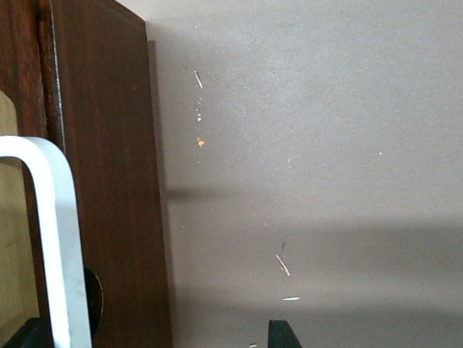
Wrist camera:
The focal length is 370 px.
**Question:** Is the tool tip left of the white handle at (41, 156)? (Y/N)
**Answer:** N

